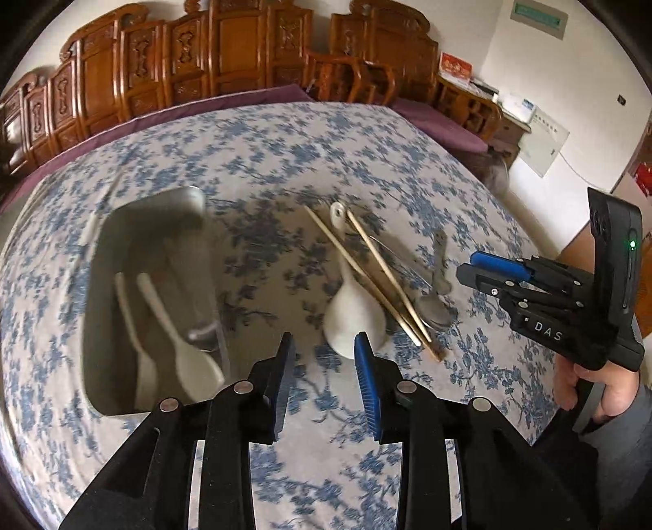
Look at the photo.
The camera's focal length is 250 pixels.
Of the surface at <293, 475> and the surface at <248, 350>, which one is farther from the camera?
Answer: The surface at <248, 350>
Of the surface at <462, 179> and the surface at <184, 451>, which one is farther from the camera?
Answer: The surface at <462, 179>
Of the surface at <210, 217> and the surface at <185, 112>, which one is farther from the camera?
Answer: The surface at <185, 112>
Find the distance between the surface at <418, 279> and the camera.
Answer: 10.2 inches
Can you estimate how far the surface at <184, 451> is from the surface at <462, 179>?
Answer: 21.4 inches
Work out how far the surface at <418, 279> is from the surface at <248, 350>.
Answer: 7.3 inches
